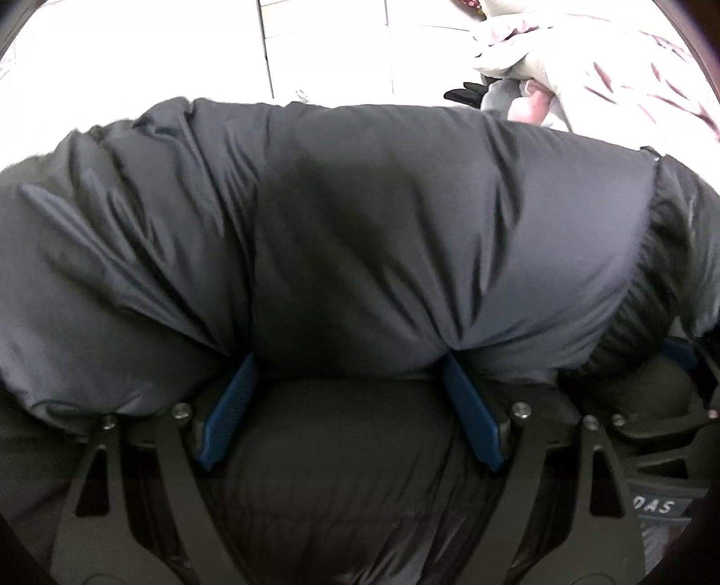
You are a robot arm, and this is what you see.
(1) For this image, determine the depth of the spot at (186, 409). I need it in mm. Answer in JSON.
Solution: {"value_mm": 66}
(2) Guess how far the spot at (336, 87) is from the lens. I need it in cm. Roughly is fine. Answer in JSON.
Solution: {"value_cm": 145}
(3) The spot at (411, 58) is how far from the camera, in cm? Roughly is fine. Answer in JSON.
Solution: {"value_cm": 127}
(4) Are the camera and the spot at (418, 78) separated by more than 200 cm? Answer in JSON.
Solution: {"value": false}
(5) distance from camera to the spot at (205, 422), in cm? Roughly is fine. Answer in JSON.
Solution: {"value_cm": 6}
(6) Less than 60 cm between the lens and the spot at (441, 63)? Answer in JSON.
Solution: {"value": false}
